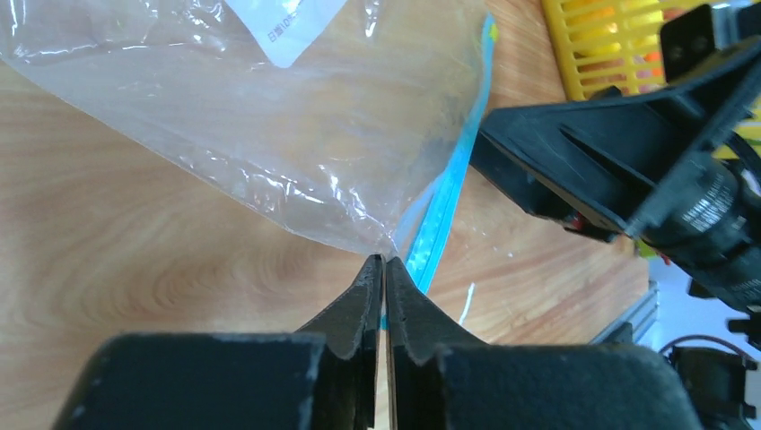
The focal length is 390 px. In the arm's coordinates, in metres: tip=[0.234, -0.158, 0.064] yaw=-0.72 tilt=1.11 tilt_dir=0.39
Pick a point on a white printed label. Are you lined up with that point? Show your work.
White printed label: pixel (286, 22)
Where the gripper would land if it went straight down: (303, 256)
Error right in the picture: about -0.015 m
Error up in the picture: about 0.112 m
Picture right, in the arm's axes = (cos(yaw), sin(yaw)) = (cos(-0.72), sin(-0.72)) = (0.752, -0.659)
Picture up, in the arm's axes = (-sin(yaw), cos(yaw)) = (0.659, 0.752)
Move = error right * picture right + error up * picture up = -0.015 * (0.752, -0.659) + 0.112 * (0.659, 0.752) = (0.063, 0.094) m
New position = tip + move = (0.234, -0.158) + (0.063, 0.094) = (0.297, -0.064) m
Distance to move = sqrt(0.063^2 + 0.094^2) = 0.113 m
Lined up (within 0.02 m)? 0.113 >= 0.02, so no
